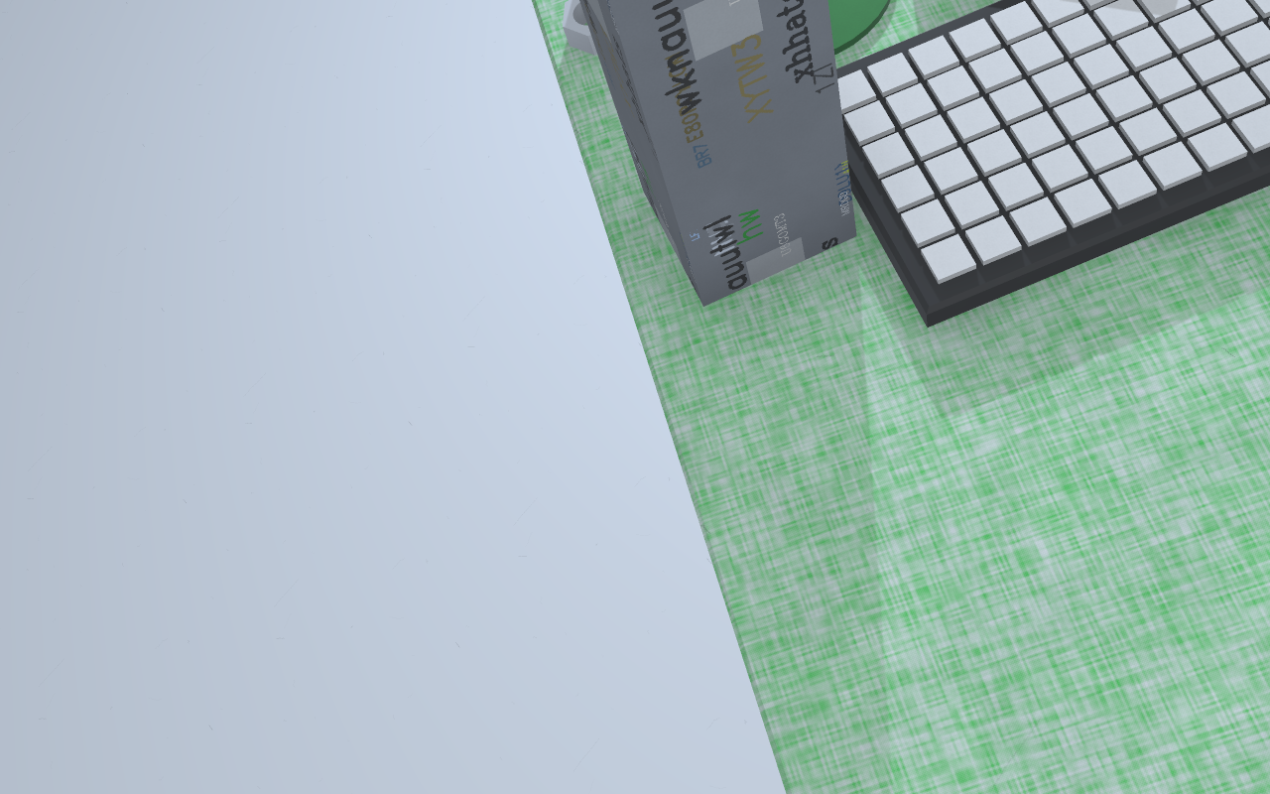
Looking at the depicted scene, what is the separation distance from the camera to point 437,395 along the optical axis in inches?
52.35

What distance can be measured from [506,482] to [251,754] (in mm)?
312

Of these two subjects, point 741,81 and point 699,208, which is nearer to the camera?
point 741,81

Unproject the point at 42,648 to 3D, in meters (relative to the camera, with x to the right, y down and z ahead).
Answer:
(-0.531, 0.225, 1.290)

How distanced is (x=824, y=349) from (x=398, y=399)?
2.674ft

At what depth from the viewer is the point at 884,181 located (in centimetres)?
58.8

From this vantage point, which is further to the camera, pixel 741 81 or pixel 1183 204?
pixel 1183 204

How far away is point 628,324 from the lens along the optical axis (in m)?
1.324

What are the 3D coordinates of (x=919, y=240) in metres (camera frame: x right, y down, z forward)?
(0.113, -0.062, 0.572)

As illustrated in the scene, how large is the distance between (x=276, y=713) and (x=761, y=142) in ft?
2.796

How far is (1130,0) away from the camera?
0.606 meters

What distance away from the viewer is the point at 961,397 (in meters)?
0.555

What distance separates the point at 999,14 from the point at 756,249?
0.507 ft

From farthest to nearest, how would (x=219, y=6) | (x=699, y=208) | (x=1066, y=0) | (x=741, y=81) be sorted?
(x=219, y=6), (x=1066, y=0), (x=699, y=208), (x=741, y=81)

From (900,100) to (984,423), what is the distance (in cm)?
14.8

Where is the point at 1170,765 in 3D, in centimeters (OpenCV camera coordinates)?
(17.7, 12.2, 47.8)

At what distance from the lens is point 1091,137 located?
57.8 centimetres

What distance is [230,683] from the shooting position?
1.236m

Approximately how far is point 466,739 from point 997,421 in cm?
73.1

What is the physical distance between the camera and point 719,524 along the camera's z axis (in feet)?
1.807

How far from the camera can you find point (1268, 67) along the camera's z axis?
1.891 feet

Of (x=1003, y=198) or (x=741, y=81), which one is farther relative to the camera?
(x=1003, y=198)

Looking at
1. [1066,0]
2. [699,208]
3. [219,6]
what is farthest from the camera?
[219,6]
